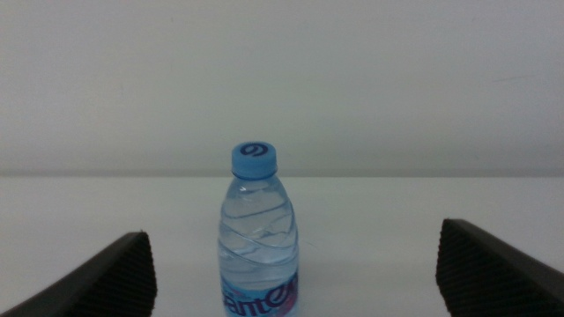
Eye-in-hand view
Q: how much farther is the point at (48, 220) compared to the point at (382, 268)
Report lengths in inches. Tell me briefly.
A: Approximately 2.9 in.
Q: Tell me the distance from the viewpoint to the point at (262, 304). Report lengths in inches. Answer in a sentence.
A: I'd say 11.7 in.
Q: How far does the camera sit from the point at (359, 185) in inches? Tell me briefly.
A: Somewhere near 20.7 in.
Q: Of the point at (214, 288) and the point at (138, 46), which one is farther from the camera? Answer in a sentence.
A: I'd go with the point at (138, 46).
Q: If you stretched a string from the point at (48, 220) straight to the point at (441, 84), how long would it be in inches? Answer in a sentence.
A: It's about 20.3 in.
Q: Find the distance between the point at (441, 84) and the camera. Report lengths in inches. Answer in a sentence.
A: The depth is 20.7 in.
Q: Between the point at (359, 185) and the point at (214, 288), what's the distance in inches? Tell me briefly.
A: Around 9.5 in.
